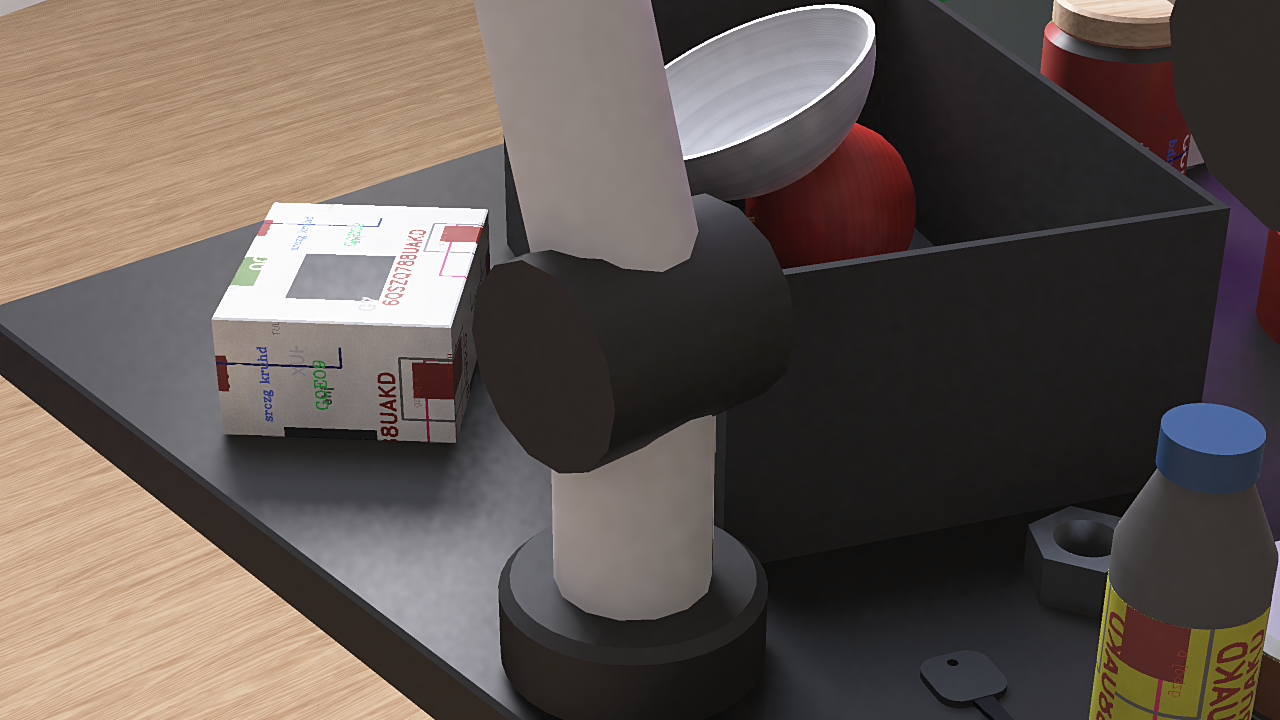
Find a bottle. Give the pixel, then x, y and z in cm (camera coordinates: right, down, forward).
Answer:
[1189, 577], at (16.0, 6.3, 61.7)

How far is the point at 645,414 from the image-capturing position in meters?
0.648

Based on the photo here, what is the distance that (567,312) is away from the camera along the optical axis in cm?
63.9

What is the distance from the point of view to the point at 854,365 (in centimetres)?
76.7

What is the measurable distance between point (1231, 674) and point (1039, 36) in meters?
0.736

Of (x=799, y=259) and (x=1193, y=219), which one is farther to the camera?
(x=799, y=259)

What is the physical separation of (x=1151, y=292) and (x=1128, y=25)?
0.706 ft

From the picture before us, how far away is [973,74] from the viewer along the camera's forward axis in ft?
3.166

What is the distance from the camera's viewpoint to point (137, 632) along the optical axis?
7.184 ft

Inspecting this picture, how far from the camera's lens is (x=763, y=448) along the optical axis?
771mm

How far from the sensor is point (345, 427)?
87.1cm

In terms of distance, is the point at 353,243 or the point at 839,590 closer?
the point at 839,590

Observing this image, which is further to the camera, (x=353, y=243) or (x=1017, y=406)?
(x=353, y=243)

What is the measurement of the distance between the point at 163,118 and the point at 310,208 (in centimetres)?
258.2

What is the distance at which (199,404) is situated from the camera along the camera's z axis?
2.952 feet

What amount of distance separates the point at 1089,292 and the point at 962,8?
0.599 meters

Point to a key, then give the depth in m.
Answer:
[966,682], 0.726 m

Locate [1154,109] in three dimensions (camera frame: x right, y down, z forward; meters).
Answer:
(0.239, -0.117, 0.984)

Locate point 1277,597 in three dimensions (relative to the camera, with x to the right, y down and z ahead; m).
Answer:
(0.216, 0.080, 0.716)
